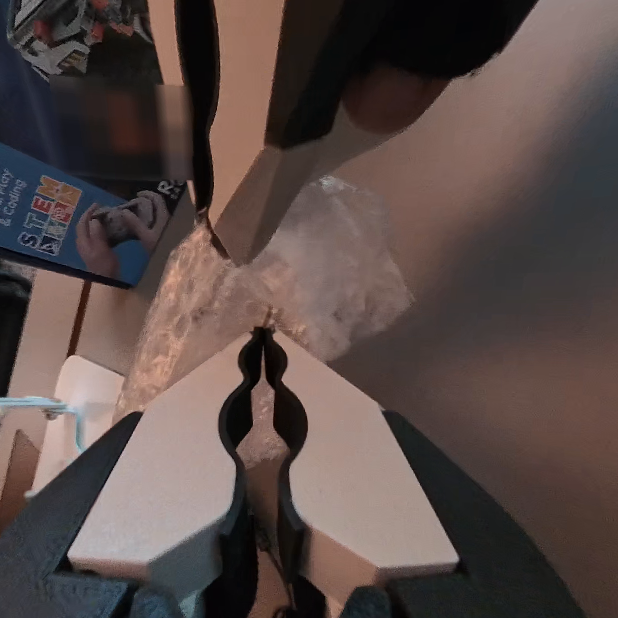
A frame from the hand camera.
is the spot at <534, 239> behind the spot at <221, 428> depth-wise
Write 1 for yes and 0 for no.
1

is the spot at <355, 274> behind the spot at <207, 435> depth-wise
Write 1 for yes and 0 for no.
1

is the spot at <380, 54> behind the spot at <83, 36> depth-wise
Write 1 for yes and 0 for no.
0

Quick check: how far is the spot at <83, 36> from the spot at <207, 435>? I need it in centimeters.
approx 23.8 cm

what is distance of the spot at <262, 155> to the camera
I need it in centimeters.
It's roughly 9.0 cm from the lens.

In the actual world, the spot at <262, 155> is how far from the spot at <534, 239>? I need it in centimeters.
The distance is about 10.9 cm.

